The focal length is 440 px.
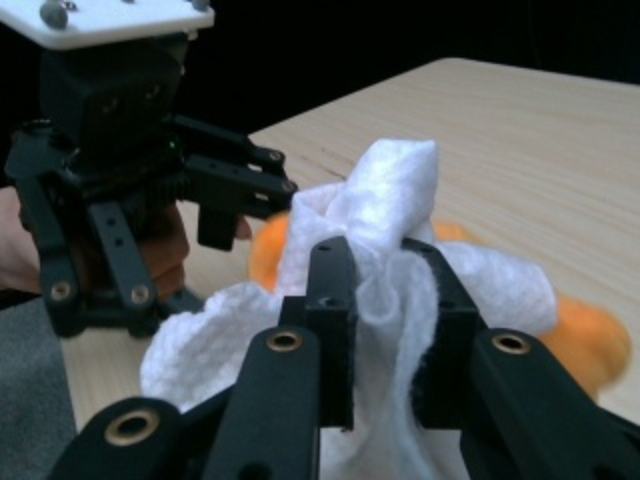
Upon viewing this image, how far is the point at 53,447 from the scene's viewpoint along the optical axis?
1.010 m

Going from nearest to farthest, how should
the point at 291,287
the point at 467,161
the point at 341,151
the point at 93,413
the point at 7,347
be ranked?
the point at 291,287 → the point at 93,413 → the point at 467,161 → the point at 341,151 → the point at 7,347

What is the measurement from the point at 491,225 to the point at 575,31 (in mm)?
1462

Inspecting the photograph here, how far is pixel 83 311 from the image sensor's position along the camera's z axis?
13.9 cm

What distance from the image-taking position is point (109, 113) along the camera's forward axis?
0.535ft

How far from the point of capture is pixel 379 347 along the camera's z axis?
8.1 cm

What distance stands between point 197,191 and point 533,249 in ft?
0.727

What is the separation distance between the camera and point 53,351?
126.5 centimetres

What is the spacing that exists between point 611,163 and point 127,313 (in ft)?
1.256

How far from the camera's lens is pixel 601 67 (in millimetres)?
1434

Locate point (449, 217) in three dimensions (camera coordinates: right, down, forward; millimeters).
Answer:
(100, -18, 334)

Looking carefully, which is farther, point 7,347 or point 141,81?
point 7,347

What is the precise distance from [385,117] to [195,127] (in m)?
0.359

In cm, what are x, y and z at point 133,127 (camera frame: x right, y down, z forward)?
(-7.6, -4.6, 17.9)

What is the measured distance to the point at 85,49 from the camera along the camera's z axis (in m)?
0.157

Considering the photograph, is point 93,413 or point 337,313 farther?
point 93,413

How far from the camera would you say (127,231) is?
157mm

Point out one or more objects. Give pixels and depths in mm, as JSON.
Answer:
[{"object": "crumpled white textured wipe", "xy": [395, 249], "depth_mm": 96}]
